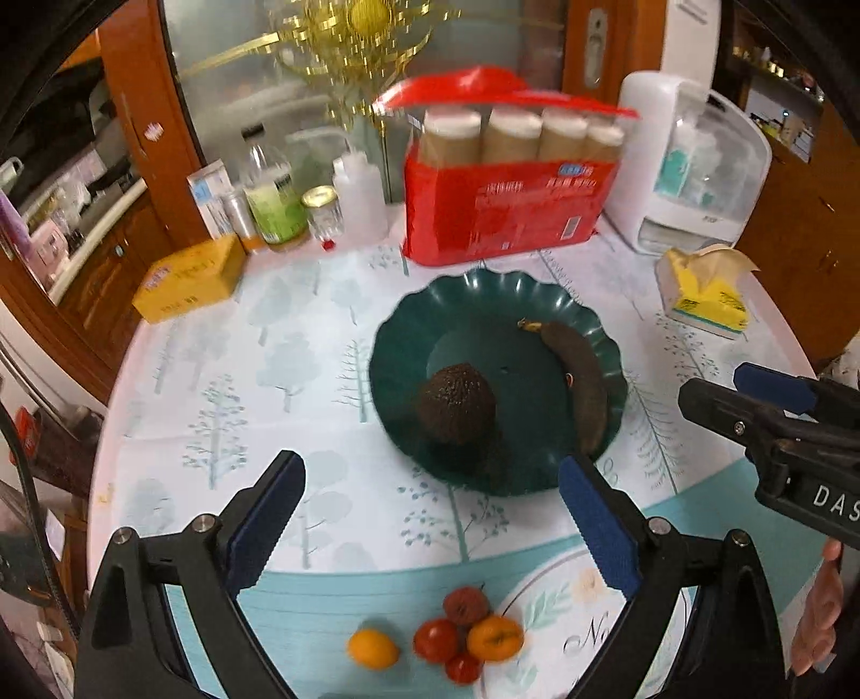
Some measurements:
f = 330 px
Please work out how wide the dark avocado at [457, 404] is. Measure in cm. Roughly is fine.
6 centimeters.
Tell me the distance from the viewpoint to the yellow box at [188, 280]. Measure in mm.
356 millimeters.
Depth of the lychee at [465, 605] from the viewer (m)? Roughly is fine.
0.18 meters.
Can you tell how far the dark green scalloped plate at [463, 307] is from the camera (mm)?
344 millimeters.
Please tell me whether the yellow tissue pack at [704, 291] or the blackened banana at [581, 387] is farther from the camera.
The yellow tissue pack.
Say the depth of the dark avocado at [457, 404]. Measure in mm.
233 millimeters.
